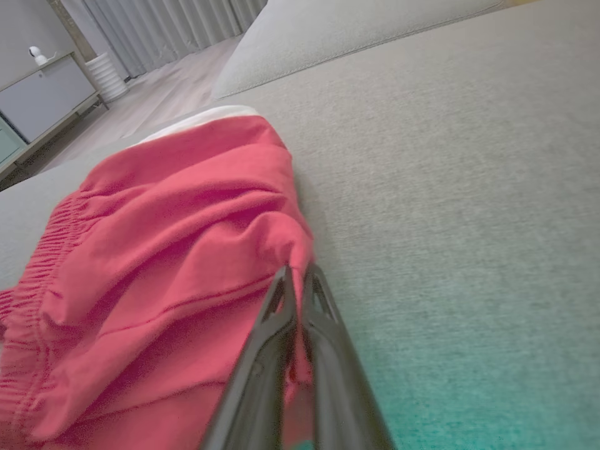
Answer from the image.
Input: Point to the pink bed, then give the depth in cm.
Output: can't see any pink bed
Input: Need depth of the red cloth at 157,249 from the camera. Measure in cm. Round it.
Output: approximately 13 centimetres
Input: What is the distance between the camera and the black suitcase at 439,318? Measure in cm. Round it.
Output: no black suitcase in view
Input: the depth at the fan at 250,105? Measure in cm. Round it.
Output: not in view
